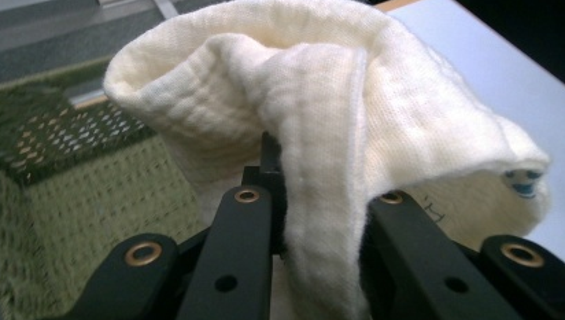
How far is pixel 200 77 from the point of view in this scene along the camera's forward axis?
10.3 cm

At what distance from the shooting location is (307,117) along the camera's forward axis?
7.8cm

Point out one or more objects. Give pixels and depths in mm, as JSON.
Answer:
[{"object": "cream cloth", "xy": [333, 118], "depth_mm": 75}, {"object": "green woven basket", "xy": [73, 165], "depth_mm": 325}]

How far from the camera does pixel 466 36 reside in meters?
0.535

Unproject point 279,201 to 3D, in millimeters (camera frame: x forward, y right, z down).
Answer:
(86, -1, 12)

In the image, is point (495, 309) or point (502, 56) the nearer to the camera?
point (495, 309)

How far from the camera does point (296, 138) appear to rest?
0.260 ft

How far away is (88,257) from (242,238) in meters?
0.293

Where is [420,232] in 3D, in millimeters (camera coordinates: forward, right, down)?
(65, 30, 16)

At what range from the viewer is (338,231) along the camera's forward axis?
0.071m

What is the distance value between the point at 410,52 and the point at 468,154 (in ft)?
0.116

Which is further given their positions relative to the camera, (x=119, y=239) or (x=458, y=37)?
(x=458, y=37)

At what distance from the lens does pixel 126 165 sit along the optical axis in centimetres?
33.3

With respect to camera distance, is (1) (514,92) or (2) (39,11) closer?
(1) (514,92)

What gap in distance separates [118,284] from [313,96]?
59 mm

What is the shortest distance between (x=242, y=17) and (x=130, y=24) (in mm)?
1563

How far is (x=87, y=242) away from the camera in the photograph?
0.289 meters

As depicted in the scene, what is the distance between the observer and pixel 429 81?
0.281 ft
